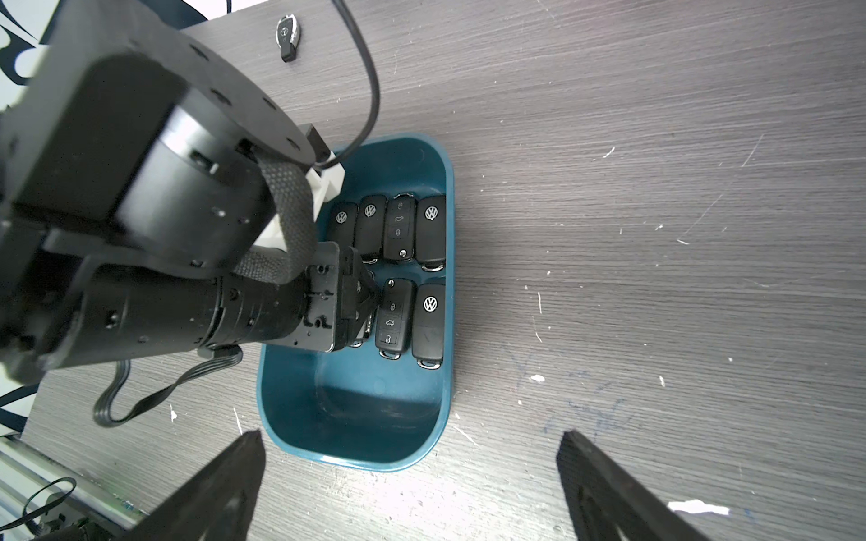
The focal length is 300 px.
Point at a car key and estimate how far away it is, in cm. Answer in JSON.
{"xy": [431, 207], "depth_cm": 28.4}
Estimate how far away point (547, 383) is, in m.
0.239
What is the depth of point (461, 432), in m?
0.253
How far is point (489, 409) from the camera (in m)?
0.250
